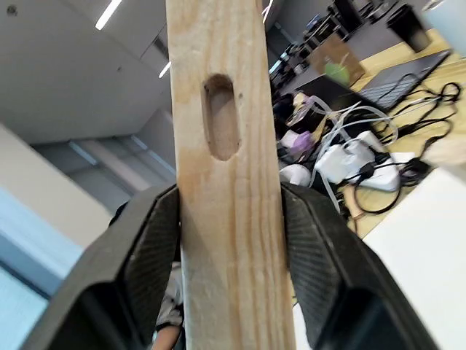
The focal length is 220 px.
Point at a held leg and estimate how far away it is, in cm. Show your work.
Position in the image: (225, 109)
Edges: (177, 178), (277, 172)
Apparent size = √((277 − 177)² + (178 − 172)²) = 100 px
Real size ≈ 3.9 cm
Distance = focal length × real size ÷ apparent size = 220 × 3.9 ÷ 100 = 8.6 cm
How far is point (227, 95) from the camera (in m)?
0.09
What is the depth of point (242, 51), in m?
0.09
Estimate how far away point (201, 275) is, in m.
0.08
